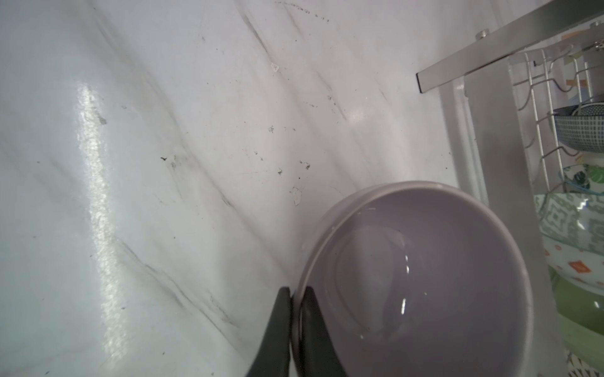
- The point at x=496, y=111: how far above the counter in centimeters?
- 5.8 centimeters.
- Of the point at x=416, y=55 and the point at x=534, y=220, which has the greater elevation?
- The point at x=534, y=220.
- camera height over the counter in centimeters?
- 15.3 centimeters.
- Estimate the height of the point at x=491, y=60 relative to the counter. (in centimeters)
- 6.1 centimeters.
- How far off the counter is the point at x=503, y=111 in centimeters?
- 6.3 centimeters.
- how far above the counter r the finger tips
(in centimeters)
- 6.3 centimeters.
